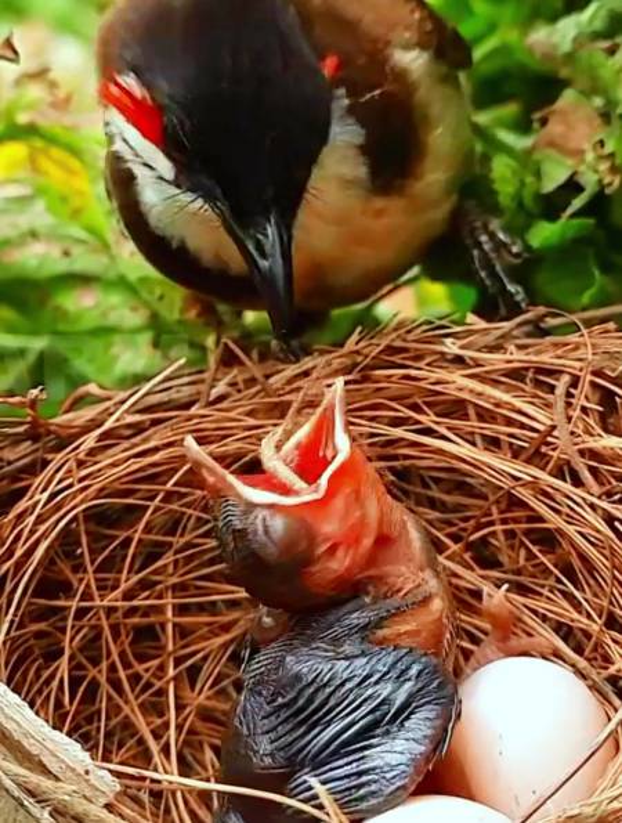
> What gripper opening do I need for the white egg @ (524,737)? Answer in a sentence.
In reality, the white egg @ (524,737) is 1.5 centimetres wide.
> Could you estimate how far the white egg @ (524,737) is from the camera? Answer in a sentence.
The camera is separated from the white egg @ (524,737) by 24.2 centimetres.
